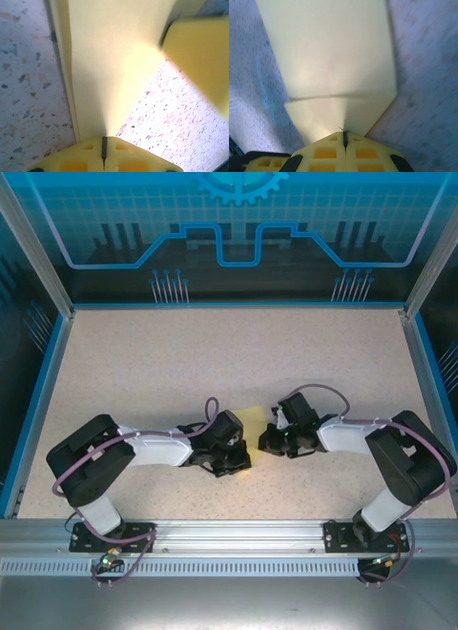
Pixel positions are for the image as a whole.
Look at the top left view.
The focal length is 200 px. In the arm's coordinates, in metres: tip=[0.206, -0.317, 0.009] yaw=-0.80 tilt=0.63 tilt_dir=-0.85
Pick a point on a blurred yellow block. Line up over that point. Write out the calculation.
Blurred yellow block: at (216, 56)
Going straight down, the gripper lands at: (101, 145)
Offset right in the picture ≈ 0.028 m
Offset up in the picture ≈ 0.048 m
Picture right, in the arm's axes = (cos(yaw), sin(yaw)) = (cos(-0.80), sin(-0.80)) = (0.697, -0.717)
Picture up, in the arm's axes = (-sin(yaw), cos(yaw)) = (0.717, 0.697)
Move = offset right × picture right + offset up × picture up = 0.028 × (0.697, -0.717) + 0.048 × (0.717, 0.697) = (0.054, 0.013) m
Target = tip + move = (0.206, -0.317) + (0.054, 0.013) = (0.260, -0.304) m
Distance to move = √(0.054² + 0.013²) = 0.056 m
Lined up to begin with (within 0.02 m)? 0.056 ≥ 0.02, so no
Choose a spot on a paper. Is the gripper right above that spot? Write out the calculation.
Paper: at (111, 31)
Going straight down, the gripper lands at: (101, 145)
Offset right in the picture ≈ 0.003 m
Offset up in the picture ≈ 0.055 m
Picture right, in the arm's axes = (cos(yaw), sin(yaw)) = (cos(-0.80), sin(-0.80)) = (0.697, -0.717)
Picture up, in the arm's axes = (-sin(yaw), cos(yaw)) = (0.717, 0.697)
Move = offset right × picture right + offset up × picture up = 0.003 × (0.697, -0.717) + 0.055 × (0.717, 0.697) = (0.042, 0.036) m
Target = tip + move = (0.206, -0.317) + (0.042, 0.036) = (0.248, -0.281) m
Distance to move = √(0.042² + 0.036²) = 0.055 m
Lined up (within 0.02 m)? 0.055 ≥ 0.02, so no
